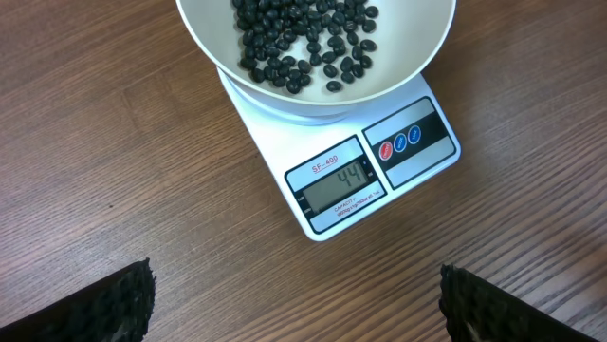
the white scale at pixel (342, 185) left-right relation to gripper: right
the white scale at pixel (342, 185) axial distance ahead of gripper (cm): 14.6
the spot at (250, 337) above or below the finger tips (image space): below
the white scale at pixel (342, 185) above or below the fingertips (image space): above
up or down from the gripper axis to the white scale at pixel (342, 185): down
